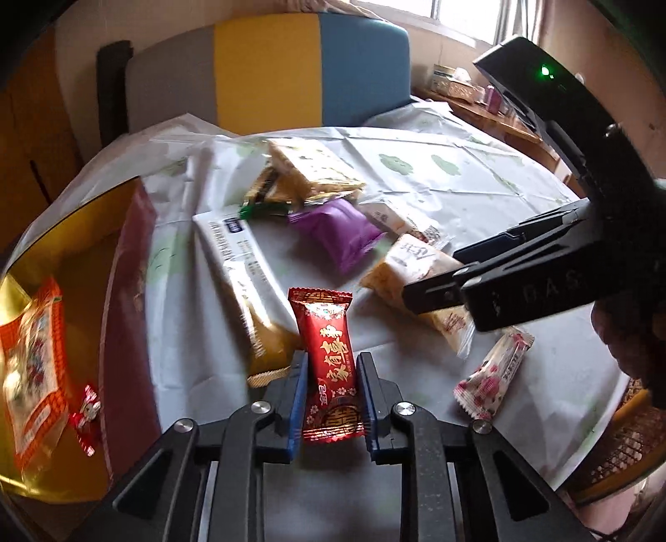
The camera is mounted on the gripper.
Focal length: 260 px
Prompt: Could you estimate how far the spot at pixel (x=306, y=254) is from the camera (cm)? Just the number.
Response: 19.3

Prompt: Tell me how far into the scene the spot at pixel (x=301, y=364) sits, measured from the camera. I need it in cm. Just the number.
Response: 10.5

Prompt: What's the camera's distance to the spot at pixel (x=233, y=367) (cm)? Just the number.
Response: 13.2

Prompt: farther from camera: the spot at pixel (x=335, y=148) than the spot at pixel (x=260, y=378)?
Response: yes

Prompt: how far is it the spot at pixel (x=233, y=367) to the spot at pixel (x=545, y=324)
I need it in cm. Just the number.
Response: 24.8

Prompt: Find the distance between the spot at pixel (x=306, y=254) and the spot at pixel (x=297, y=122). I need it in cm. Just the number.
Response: 82.8

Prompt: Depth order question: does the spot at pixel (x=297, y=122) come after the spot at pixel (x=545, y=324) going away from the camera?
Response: yes

